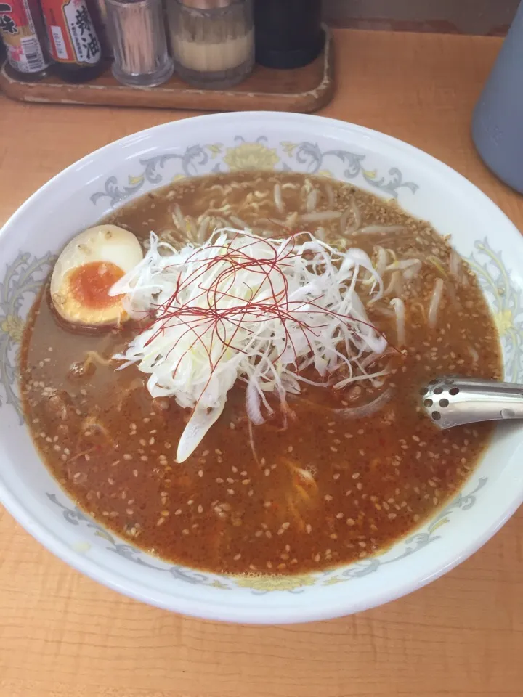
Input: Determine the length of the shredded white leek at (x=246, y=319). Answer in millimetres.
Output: 105 millimetres.
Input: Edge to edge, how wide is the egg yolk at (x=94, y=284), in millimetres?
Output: 22 millimetres.
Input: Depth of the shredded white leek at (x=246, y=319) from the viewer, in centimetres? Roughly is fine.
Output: 29 centimetres.
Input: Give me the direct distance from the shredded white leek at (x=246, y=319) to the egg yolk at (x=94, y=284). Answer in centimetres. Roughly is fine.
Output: 7 centimetres.
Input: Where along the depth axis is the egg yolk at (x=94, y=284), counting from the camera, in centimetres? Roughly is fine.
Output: 31 centimetres.
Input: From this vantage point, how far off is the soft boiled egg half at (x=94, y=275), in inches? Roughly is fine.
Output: 12 inches.
